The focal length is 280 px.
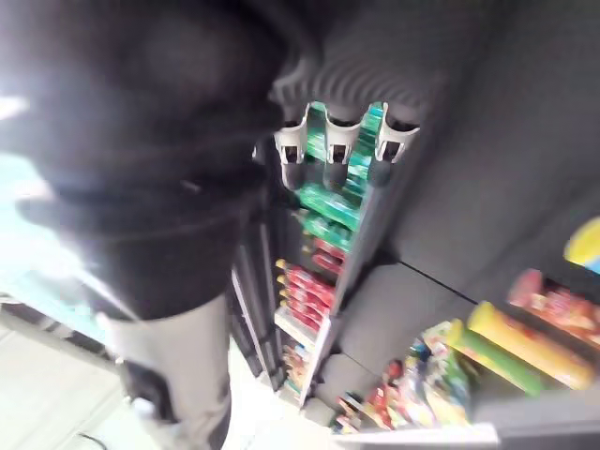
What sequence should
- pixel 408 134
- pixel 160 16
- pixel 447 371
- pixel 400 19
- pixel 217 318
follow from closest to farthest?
pixel 160 16 → pixel 400 19 → pixel 217 318 → pixel 408 134 → pixel 447 371

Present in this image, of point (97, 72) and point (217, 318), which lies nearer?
point (97, 72)

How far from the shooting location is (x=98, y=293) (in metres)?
0.07

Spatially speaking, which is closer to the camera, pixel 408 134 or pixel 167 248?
pixel 167 248

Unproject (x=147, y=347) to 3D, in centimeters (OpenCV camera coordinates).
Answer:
(-4.2, 3.2, 8.3)

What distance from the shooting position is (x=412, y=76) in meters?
0.08

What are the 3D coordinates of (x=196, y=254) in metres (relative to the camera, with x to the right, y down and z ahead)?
(-0.025, 0.005, 0.073)

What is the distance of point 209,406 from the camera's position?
0.341 ft

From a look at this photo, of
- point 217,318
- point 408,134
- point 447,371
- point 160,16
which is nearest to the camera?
point 160,16

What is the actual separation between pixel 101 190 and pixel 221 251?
0.03 metres

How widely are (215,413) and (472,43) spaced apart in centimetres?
42.7

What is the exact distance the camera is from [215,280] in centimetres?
8.3

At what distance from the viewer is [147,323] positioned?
0.08 m

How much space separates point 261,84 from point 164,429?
116mm

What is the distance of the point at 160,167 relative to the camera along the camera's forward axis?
0.190 ft

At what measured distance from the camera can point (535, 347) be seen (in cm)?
48.0

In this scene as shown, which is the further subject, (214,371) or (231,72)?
(214,371)

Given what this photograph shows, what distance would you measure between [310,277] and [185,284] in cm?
77.5

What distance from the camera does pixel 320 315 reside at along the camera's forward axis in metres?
0.91

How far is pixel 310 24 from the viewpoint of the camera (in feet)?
0.21

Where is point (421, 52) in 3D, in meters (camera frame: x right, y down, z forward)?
(0.033, -0.047, 0.072)

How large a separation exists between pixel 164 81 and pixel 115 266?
43 millimetres

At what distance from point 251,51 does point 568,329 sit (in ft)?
1.97
